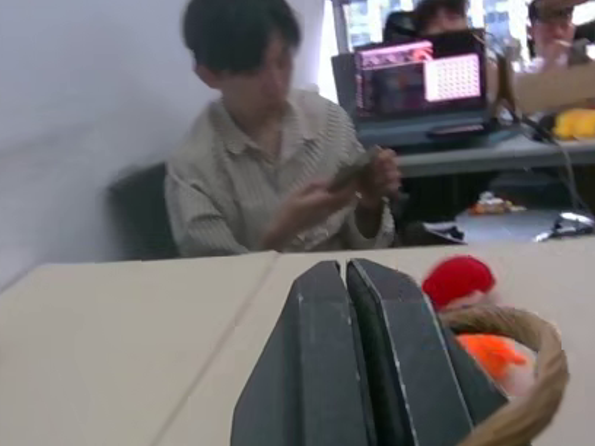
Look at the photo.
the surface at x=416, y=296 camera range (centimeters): 8
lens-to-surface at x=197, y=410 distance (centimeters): 49
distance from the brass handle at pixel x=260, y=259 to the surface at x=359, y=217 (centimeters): not in this picture
